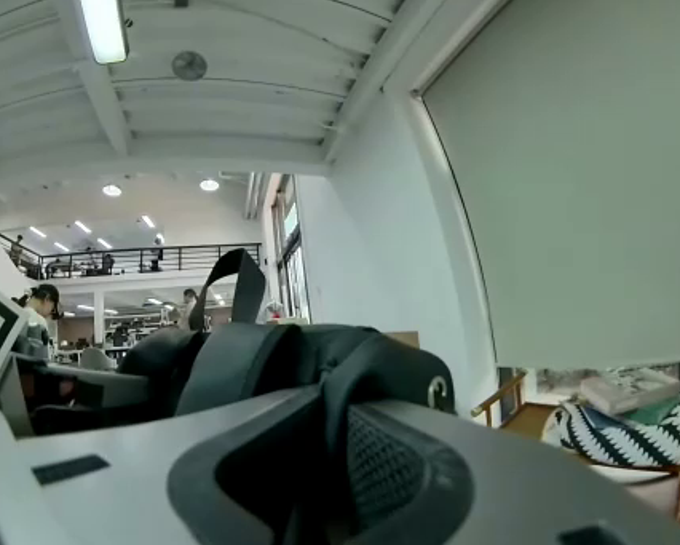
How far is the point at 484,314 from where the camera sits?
3.945 ft

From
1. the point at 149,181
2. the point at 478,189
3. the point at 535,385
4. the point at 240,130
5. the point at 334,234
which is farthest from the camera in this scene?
the point at 149,181

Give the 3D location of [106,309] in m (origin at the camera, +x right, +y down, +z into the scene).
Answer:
(-6.446, 1.030, 4.953)

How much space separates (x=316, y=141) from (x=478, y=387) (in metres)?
2.461

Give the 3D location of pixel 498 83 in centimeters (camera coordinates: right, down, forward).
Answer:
(85.1, -98.6, 95.6)

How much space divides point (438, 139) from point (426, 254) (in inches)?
30.57

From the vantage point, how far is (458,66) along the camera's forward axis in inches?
44.78

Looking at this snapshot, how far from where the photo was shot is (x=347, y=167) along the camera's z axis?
6.912 ft

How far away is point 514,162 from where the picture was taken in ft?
3.250

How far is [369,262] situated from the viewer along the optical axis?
6.225 ft

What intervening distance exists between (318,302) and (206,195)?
17.766ft

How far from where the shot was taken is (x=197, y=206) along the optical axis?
237.87 inches

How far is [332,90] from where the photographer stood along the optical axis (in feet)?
5.567

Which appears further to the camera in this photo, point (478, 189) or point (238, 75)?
point (238, 75)

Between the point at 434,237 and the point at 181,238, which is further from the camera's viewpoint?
the point at 181,238

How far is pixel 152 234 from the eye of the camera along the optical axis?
548.1 centimetres

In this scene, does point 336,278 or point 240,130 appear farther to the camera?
point 336,278

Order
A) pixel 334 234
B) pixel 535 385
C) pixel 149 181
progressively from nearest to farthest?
1. pixel 535 385
2. pixel 334 234
3. pixel 149 181

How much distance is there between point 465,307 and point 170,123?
2.573 m

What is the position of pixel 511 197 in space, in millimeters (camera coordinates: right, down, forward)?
(851, -368, 1036)

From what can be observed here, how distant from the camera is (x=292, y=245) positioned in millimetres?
4898

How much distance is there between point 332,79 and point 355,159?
0.679 meters

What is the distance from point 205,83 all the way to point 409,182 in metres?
1.641
